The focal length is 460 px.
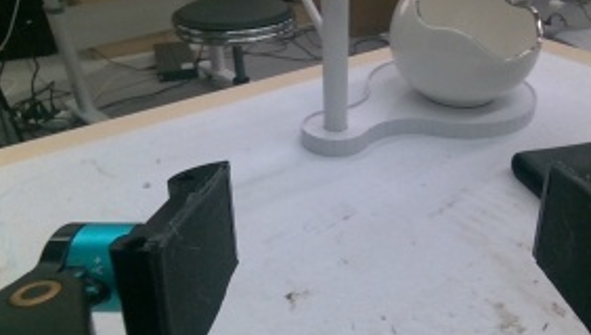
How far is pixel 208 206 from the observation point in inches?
3.65

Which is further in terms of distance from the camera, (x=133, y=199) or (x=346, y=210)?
(x=133, y=199)

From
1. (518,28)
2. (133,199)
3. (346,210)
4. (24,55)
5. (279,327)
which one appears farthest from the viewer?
(24,55)

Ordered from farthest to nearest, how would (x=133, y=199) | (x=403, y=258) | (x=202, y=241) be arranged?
(x=133, y=199), (x=403, y=258), (x=202, y=241)

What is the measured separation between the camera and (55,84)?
195.4cm

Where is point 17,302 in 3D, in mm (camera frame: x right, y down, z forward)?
(-38, 19, 66)

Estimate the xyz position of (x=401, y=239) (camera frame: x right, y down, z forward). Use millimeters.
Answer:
(67, 46, 281)

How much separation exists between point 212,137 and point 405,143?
165mm

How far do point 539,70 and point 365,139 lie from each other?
28.6 cm

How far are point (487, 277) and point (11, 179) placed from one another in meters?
0.343

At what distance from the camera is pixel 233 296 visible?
25.0 centimetres

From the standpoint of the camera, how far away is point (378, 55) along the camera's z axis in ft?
2.035

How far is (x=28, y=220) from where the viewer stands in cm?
31.8

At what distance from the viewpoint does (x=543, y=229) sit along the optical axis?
10.4 centimetres

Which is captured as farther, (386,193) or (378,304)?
(386,193)

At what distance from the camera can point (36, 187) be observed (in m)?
0.351

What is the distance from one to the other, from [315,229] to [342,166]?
0.253 ft

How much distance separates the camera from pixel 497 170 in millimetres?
340

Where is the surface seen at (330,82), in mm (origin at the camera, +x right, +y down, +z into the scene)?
(28, -66, 360)

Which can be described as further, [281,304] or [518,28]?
[518,28]

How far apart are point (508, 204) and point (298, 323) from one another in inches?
6.82

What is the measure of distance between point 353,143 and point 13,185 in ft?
0.831

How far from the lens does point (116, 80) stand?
7.269 feet
